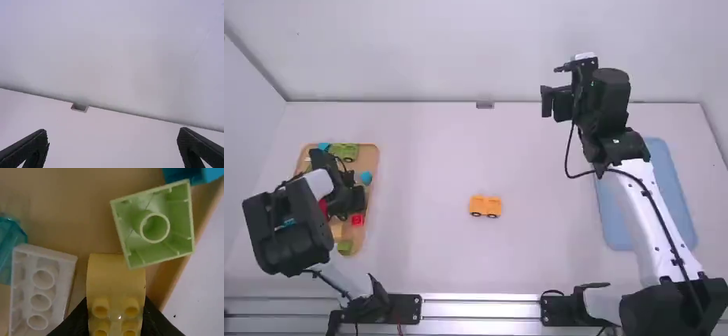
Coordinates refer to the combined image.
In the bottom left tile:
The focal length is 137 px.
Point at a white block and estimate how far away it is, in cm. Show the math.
Pixel: (41, 288)
Edge pixels: (11, 289), (69, 292)
Size in pixels = sqrt((69 - 11)**2 + (292 - 289)**2) = 58 px
Real size ~ 3.2 cm
Distance = focal length * real size / size in pixels = 137 * 3.2 / 58 = 7.6 cm
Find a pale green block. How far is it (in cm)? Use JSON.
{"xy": [154, 224], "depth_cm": 6.4}
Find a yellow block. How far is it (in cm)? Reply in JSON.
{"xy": [116, 277], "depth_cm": 7.1}
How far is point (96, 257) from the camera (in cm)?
7.7
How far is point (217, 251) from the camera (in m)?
0.090
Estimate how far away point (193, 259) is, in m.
0.092
